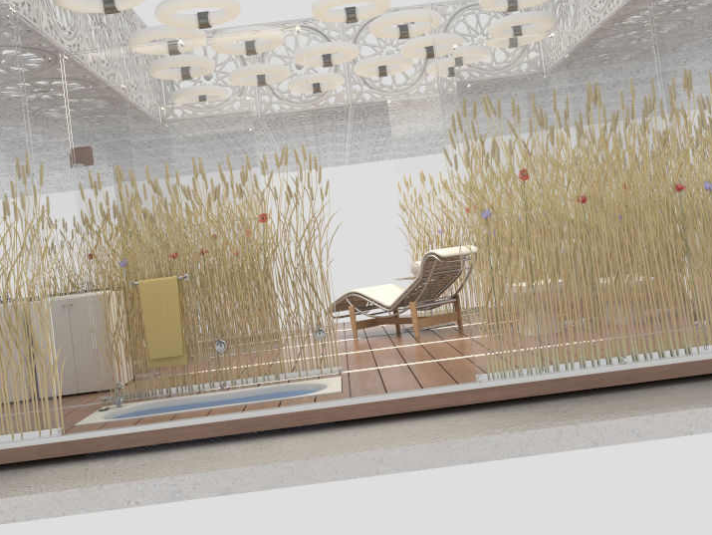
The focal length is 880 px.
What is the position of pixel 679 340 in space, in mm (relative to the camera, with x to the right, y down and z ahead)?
(1945, 436, 5343)

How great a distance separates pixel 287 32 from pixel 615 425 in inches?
145

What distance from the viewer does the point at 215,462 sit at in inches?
189

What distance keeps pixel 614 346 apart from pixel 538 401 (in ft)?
1.86

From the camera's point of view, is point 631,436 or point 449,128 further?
point 449,128

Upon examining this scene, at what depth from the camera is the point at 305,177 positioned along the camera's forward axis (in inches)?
257

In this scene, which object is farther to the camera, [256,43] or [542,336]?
[256,43]

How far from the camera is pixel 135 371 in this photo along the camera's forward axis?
6.52 metres

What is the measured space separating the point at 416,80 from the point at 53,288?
5.83 meters

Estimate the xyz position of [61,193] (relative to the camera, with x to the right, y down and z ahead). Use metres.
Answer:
(-2.59, -0.65, 7.72)

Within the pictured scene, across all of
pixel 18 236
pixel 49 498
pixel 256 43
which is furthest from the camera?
pixel 256 43

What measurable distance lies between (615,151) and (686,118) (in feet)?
1.57

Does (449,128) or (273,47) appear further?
(273,47)

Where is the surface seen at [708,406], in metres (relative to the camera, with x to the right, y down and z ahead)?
(1.85, 0.73, 4.68)

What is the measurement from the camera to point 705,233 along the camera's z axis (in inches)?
210

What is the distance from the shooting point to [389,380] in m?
5.91

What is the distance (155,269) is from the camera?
6519 mm

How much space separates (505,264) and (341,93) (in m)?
6.76

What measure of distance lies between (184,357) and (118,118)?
6.01 feet

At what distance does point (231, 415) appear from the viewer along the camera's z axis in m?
5.31

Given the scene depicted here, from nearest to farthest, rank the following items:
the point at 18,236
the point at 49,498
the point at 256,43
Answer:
the point at 49,498 → the point at 18,236 → the point at 256,43

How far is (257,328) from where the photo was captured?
21.5 feet

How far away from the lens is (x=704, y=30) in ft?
17.5
